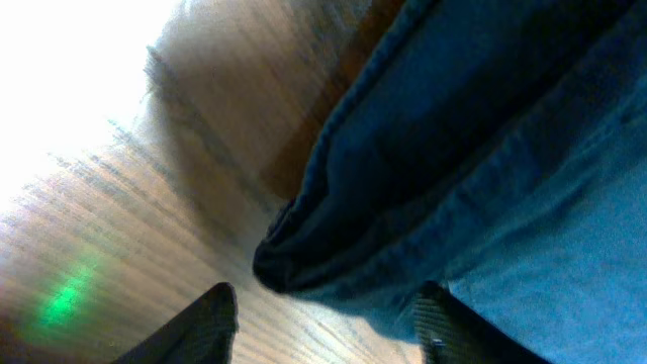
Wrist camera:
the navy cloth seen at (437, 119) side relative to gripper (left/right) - Right
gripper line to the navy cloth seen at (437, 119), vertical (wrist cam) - 5.3 centimeters up
